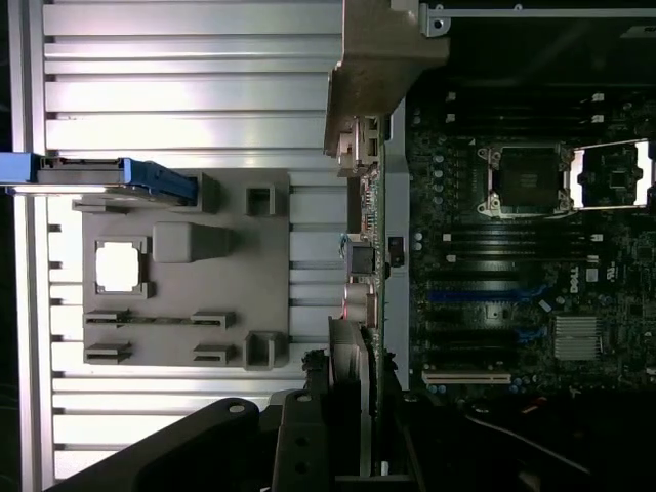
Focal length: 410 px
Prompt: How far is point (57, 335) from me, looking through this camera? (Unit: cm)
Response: About 43.8 cm

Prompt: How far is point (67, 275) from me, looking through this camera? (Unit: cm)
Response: About 43.5 cm

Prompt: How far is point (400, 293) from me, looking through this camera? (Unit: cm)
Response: About 25.8 cm

